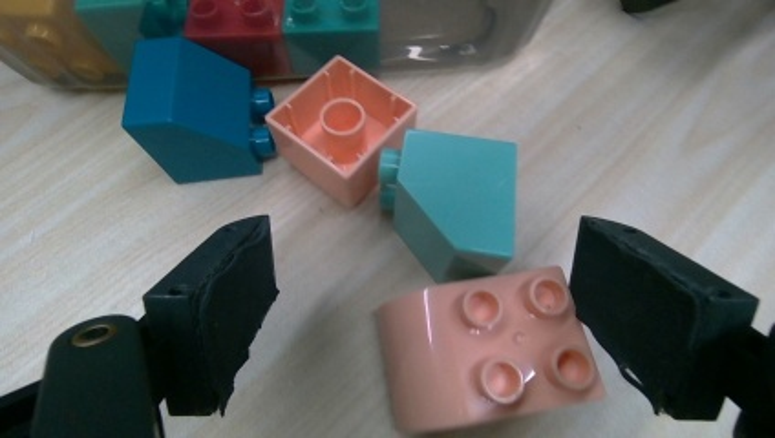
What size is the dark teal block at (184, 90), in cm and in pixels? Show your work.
Real span ~ 4.2 cm
Endpoints: (179, 38), (195, 179)
Apparent span = sqrt((195 - 179)**2 + (179 - 38)**2) = 142 px
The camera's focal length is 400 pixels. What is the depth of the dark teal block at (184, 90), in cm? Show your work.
Depth = focal length * real span / apparent span = 400 * 4.2 / 142 = 11.8 cm
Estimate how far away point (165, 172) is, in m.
0.125
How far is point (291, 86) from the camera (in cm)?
14.7
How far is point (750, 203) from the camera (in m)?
0.130
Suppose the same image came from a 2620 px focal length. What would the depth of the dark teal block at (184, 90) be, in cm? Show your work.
Depth = focal length * real span / apparent span = 2620 * 4.2 / 142 = 77.5 cm
